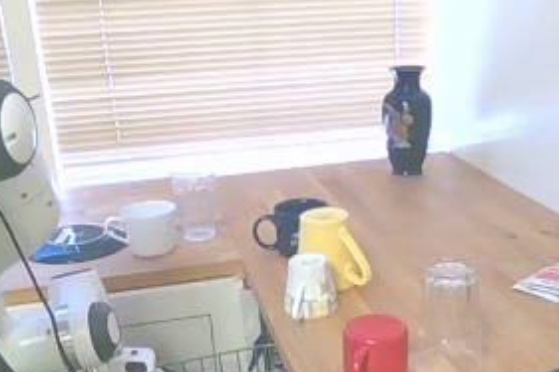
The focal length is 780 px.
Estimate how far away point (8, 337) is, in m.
1.033
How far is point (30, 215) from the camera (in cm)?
89.1
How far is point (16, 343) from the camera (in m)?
1.036
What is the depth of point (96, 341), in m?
1.051
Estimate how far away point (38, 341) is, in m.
1.040
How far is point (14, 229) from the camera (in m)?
0.895
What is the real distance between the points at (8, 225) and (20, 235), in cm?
2.0
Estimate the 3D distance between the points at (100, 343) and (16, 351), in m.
0.108
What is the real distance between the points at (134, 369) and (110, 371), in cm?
3.5
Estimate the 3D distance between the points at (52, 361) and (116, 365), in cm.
13.1
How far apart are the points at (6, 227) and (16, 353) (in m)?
0.215
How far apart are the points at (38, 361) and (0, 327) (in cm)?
6.8
